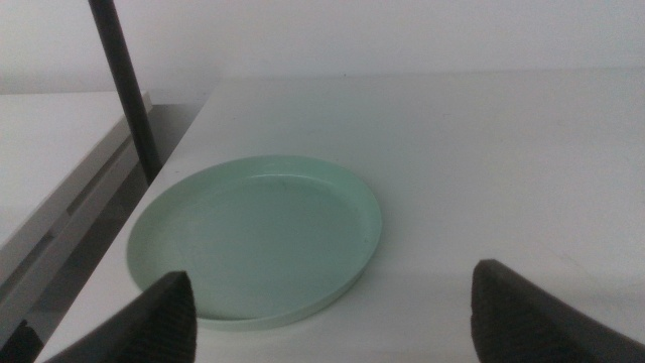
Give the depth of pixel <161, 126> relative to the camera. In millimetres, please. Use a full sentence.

The camera depth at pixel <161, 126> is 673 mm.

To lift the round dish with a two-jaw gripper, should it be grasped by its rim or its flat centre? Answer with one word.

Rim

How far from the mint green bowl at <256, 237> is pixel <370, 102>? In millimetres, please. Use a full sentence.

The direct distance between pixel <370, 102> and the mint green bowl at <256, 237> works out to 277 mm.

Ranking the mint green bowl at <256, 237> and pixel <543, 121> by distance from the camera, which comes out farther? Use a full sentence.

Of the two, the mint green bowl at <256, 237> and pixel <543, 121>, the farther is pixel <543, 121>.

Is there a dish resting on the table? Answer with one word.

Yes

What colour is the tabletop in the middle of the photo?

White

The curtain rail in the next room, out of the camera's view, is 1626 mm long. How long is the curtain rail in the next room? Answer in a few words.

1626 mm

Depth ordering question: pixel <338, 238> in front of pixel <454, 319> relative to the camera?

No

